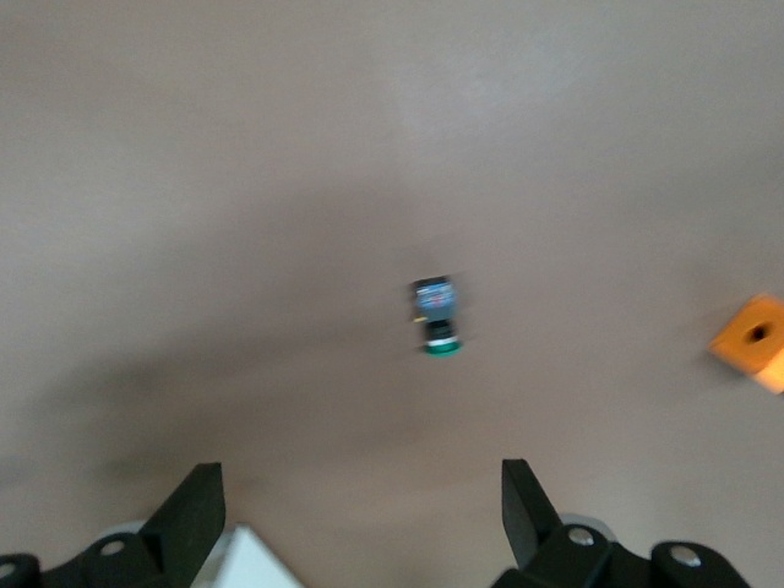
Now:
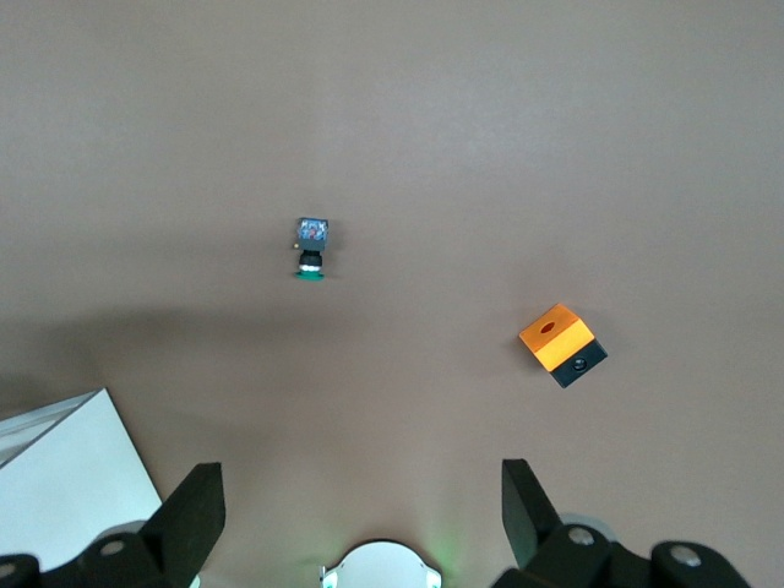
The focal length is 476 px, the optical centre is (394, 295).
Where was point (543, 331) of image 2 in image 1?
[751, 339]
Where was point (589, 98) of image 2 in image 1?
[755, 22]
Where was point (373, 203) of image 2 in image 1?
[497, 241]
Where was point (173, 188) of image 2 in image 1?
[259, 290]
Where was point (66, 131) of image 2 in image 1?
[126, 262]
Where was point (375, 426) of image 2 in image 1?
[555, 490]
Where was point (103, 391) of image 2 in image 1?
[245, 527]
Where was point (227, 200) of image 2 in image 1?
[323, 286]
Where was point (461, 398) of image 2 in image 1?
[652, 435]
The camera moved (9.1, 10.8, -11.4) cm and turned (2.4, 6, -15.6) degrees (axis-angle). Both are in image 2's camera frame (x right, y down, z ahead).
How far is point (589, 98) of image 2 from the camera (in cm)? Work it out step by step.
Same point in image 1: (755, 22)
Lens distortion: small
Corrected for the turn = (755, 22) rotated by (-2.4, -6, 15.6) degrees = (727, 157)
Disparity in x = 727 - 589 = 138 px
Pixels from centre = 727 - 394 = 333 px
Depth = (focal length × move right - pixels from centre × move ahead) / disparity = (476 × 9.1 - 333 × (-11.4)) / 138 = (4331.6 - (-3796.2)) / 138 = 8127.8 / 138 = 58.9 cm
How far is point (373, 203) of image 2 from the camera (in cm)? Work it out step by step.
Same point in image 1: (497, 241)
Lens distortion: small
Corrected for the turn = (497, 241) rotated by (-2.4, -6, 15.6) degrees = (454, 284)
Disparity in x = 454 - 373 = 81 px
Pixels from centre = 454 - 394 = 60 px
Depth = (focal length × move right - pixels from centre × move ahead) / disparity = (476 × 9.1 - 60 × (-11.4)) / 81 = (4331.6 - (-684)) / 81 = 5015.6 / 81 = 61.9 cm
